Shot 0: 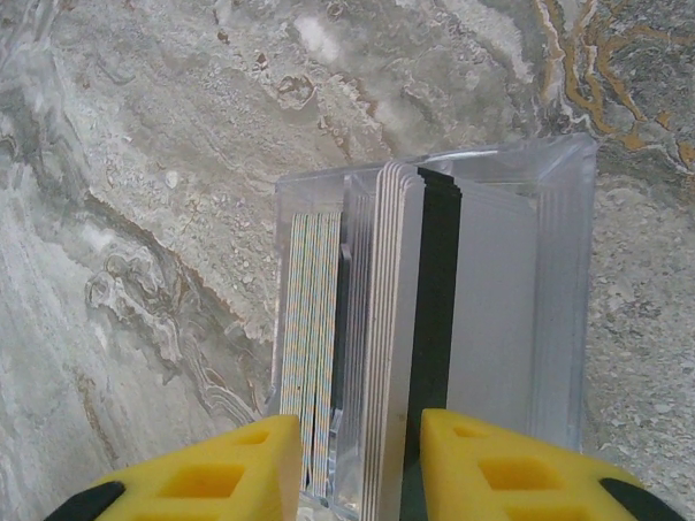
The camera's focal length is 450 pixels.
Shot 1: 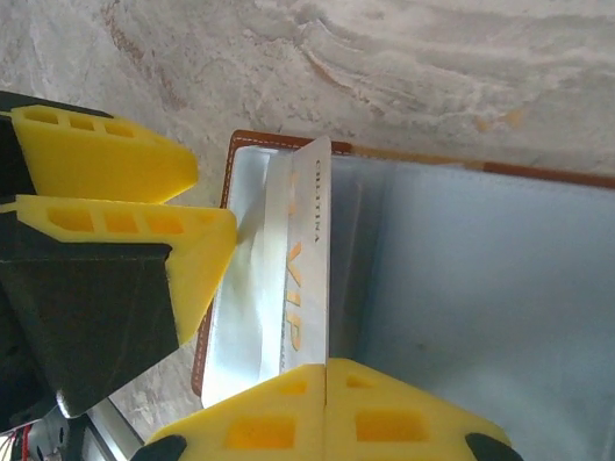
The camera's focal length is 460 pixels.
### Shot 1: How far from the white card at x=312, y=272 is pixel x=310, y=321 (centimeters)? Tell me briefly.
Estimated: 1.1 centimetres.

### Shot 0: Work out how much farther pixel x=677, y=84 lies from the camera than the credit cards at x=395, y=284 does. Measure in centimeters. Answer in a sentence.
That's about 4.6 centimetres.

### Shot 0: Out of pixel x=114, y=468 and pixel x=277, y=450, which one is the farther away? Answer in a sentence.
That would be pixel x=114, y=468.

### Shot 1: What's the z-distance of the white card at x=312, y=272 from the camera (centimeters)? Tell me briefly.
Looks like 10.1 centimetres.

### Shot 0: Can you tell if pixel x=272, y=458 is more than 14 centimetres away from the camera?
No

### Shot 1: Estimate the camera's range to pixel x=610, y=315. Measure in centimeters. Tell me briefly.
Estimated at 8.7 centimetres.

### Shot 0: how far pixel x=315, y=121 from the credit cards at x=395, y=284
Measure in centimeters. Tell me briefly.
roughly 13.9 centimetres

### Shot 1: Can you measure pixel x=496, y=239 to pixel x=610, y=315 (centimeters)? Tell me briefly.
Around 2.7 centimetres, point to point.

